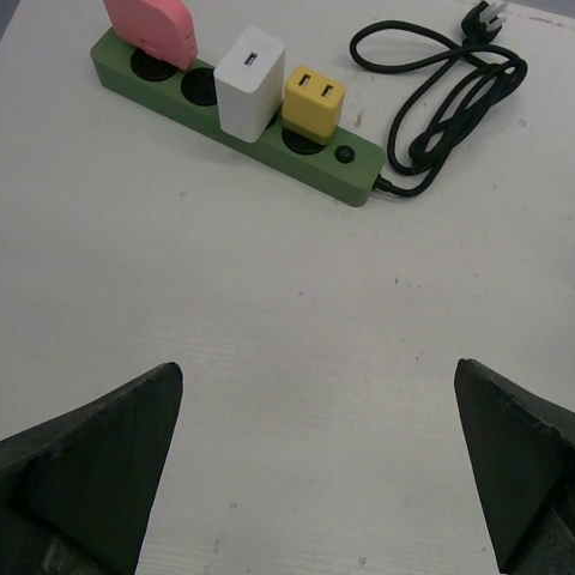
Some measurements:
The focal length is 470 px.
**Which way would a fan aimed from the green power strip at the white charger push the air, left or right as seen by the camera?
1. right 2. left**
2

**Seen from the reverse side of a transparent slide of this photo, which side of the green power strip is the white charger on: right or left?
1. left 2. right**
2

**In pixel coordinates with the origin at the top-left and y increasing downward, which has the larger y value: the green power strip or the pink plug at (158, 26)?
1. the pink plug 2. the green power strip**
2

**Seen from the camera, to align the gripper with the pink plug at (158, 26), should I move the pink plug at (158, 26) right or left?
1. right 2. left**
1

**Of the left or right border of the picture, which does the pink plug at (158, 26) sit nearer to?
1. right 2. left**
2

